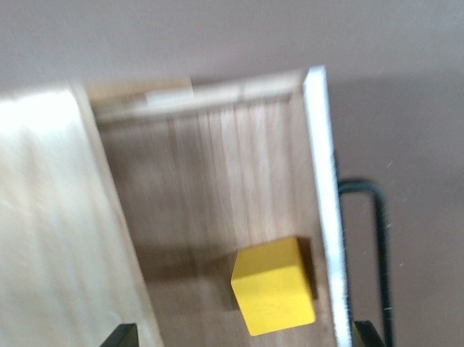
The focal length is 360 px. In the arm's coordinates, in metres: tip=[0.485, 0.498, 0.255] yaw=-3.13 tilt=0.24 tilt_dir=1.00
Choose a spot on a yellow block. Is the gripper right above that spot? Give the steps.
Yellow block: at (273, 286)
Spot straight below the gripper: (277, 219)
Error right in the image ~ 0.003 m
Error up in the image ~ -0.029 m
Image right, in the arm's axes = (cos(yaw), sin(yaw)) = (cos(-3.13), sin(-3.13)) = (-1.000, -0.012)
Image up, in the arm's axes = (-sin(yaw), cos(yaw)) = (0.012, -1.000)
Move = error right * image right + error up * image up = 0.003 * (-1.000, -0.012) + (-0.029) * (0.012, -1.000) = (-0.003, 0.029) m
Target = tip + move = (0.485, 0.498) + (-0.003, 0.029) = (0.482, 0.527) m
Length of the move = sqrt((-0.003)**2 + 0.029**2) = 0.029 m
Lined up (within 0.02 m)? 0.029 >= 0.02, so no
